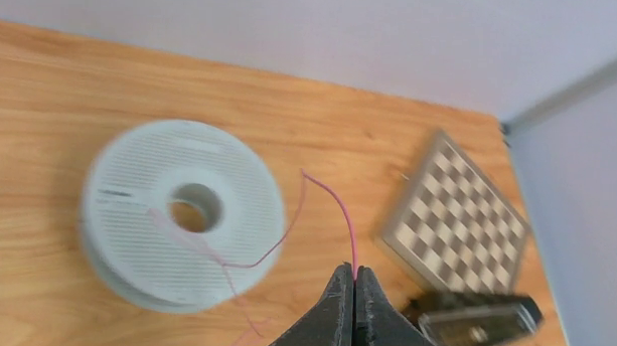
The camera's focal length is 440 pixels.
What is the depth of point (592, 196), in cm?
91.0
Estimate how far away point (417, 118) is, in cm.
81.7
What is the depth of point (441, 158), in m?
0.782
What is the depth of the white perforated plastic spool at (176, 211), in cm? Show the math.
Actual size ≈ 20.4 cm
Edges: (113, 289), (236, 139)
Apparent size = √((236 - 113)² + (289 - 139)²) = 194 px
Depth = focal length · actual size / apparent size = 440 · 20.4 / 194 = 46.3 cm
